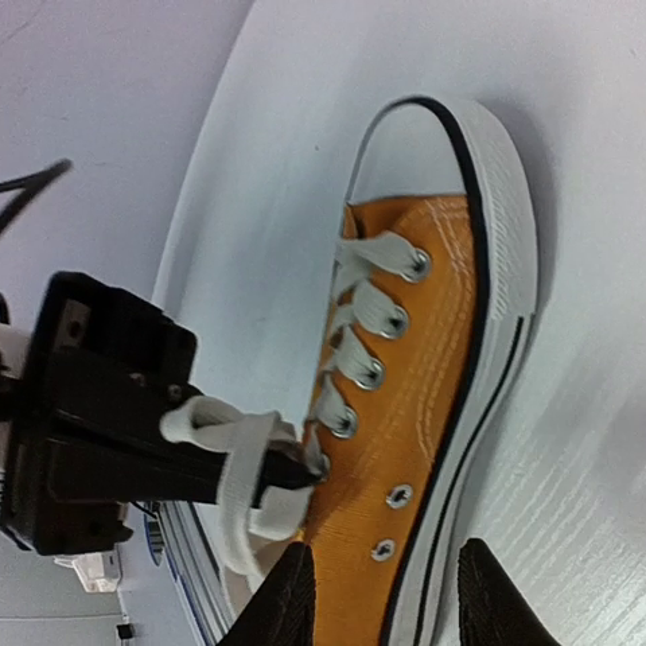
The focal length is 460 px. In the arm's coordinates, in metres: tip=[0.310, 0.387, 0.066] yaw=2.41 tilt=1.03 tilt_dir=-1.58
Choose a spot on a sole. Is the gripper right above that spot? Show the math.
Sole: pixel (494, 175)
Going straight down, the gripper lands at: (547, 511)
Error right in the picture ≈ 0.009 m, after correcting for the viewing angle (in raw pixels, the point is left of the landing spot)
Error up in the picture ≈ 0.102 m
Picture right, in the arm's axes = (cos(yaw), sin(yaw)) = (cos(2.41), sin(2.41)) = (-0.744, 0.668)
Picture up, in the arm's axes = (-sin(yaw), cos(yaw)) = (-0.668, -0.744)
Move = error right · picture right + error up · picture up = 0.009 · (-0.744, 0.668) + 0.102 · (-0.668, -0.744) = (-0.075, -0.070) m
New position = tip + move = (0.310, 0.387) + (-0.075, -0.070) = (0.235, 0.317) m
Length of the move = √((-0.075)² + (-0.070)²) = 0.103 m
Lined up (within 0.02 m)? 0.103 ≥ 0.02, so no
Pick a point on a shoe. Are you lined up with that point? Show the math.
Shoe: pixel (434, 290)
Going straight down, the gripper lands at: (547, 511)
Error right in the picture ≈ -0.009 m
Error up in the picture ≈ 0.068 m
Picture right, in the arm's axes = (cos(yaw), sin(yaw)) = (cos(2.41), sin(2.41)) = (-0.744, 0.668)
Picture up, in the arm's axes = (-sin(yaw), cos(yaw)) = (-0.668, -0.744)
Move = error right · picture right + error up · picture up = -0.009 · (-0.744, 0.668) + 0.068 · (-0.668, -0.744) = (-0.039, -0.057) m
New position = tip + move = (0.310, 0.387) + (-0.039, -0.057) = (0.271, 0.330) m
Length of the move = √((-0.039)² + (-0.057)²) = 0.069 m
Lined up (within 0.02 m)? 0.069 ≥ 0.02, so no
